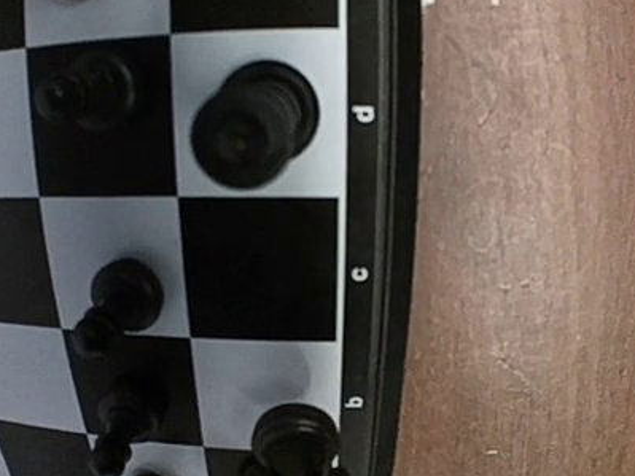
1. If I drew a straight line from pixel column 403, row 191 to pixel column 623, row 266, how long would it be? Use centimetres. Say it as you would aloud.
Seven centimetres
2. If I drew a straight line from pixel column 562, row 215 to pixel column 70, row 413, how long would it be? Use centimetres. Say it as you would aloud.
Thirteen centimetres
3. If I drew a straight line from pixel column 236, row 234 to pixel column 532, row 13, how long would it be? Use centimetres. Say it as you would aloud.
Eight centimetres
4. Looking at this photo, what's the depth of pixel column 525, row 83? Use centimetres. Say it as you would aloud.
Eleven centimetres
5. Estimate the distance from the camera to pixel column 623, row 266. Use centimetres. Say it as you would aloud.
Twelve centimetres
6. How far is pixel column 532, row 13 from where the picture was taken? Use centimetres. Say it as you would aloud.
Eleven centimetres
7. Estimate depth: pixel column 562, row 215. Use centimetres. Say it as you would aloud.
Twelve centimetres
